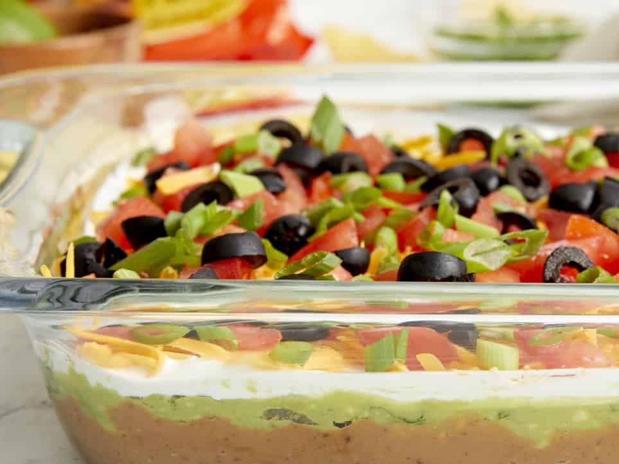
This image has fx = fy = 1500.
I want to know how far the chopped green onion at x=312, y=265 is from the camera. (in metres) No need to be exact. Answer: 0.33
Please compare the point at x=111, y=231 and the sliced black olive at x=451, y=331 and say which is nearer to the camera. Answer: sliced black olive at x=451, y=331
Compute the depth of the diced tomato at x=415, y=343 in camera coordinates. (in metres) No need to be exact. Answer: 0.29
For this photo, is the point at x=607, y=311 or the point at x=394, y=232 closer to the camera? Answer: point at x=607, y=311
